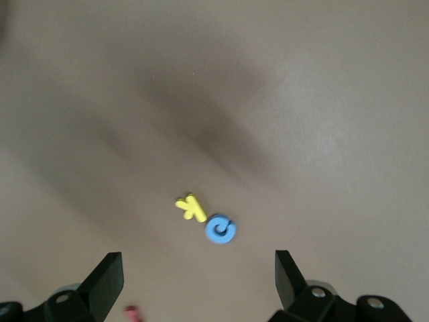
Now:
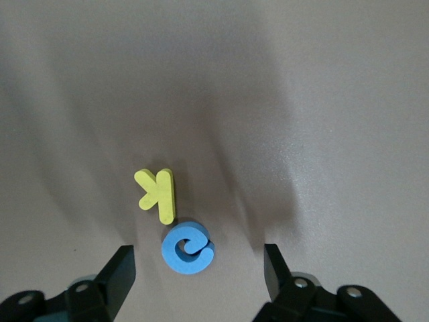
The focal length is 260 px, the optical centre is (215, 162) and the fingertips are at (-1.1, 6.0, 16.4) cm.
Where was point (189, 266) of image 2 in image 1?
[223, 238]
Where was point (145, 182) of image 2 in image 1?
[182, 205]
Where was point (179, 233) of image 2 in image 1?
[211, 223]
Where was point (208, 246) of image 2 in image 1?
[230, 225]
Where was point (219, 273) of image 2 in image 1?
[243, 236]
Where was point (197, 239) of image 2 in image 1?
[222, 222]
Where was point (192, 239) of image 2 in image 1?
[220, 223]
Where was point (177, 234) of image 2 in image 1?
[211, 224]
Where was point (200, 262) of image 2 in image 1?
[229, 235]
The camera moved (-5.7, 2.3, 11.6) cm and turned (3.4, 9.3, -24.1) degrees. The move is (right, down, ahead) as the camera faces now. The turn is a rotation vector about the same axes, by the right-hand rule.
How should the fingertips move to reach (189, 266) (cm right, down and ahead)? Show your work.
Match in image 1: (223, 238)
Lens distortion: small
Corrected for the turn = (223, 238) rotated by (-3.4, -9.3, 24.1) degrees = (145, 244)
Shift in x = 145 - 189 = -44 px
Pixels from centre = 145 - 215 = -70 px
Depth = (focal length * move right - pixels from centre * move ahead) / shift = (260 * (-5.7) - (-70) * 11.6) / (-44) = (-1482 - (-812)) / (-44) = -670 / (-44) = 15.2 cm
Right of the camera = (x - centre x) * depth / focal length = (189 - 215) * 15.2 / 260 = -1.5 cm
Down from the camera = (y - centre y) * depth / focal length = (266 - 162) * 15.2 / 260 = 6.1 cm
From the fingertips = (right, down, depth) - fingertips = (-1.5, 6.1, 15.2) - (-1.1, 6.0, 16.4) = (-0.4, 0.1, -1.2) cm
If I closed now, would that point be between the fingertips? yes
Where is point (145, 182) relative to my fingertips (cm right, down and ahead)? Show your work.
Match in image 1: (182, 205)
Lens distortion: small, but the shift is too small to rely on once the turn is undone
Depth by eye ~ 15.5 cm
Right of the camera = (x - centre x) * depth / focal length = (145 - 215) * 15.5 / 260 = -4.2 cm
Down from the camera = (y - centre y) * depth / focal length = (182 - 162) * 15.5 / 260 = 1.2 cm
From the fingertips = (right, down, depth) - fingertips = (-4.2, 1.2, 15.5) - (-1.1, 6.0, 16.4) = (-3.1, -4.8, -0.9) cm
If I closed now, would that point be between the fingertips? no
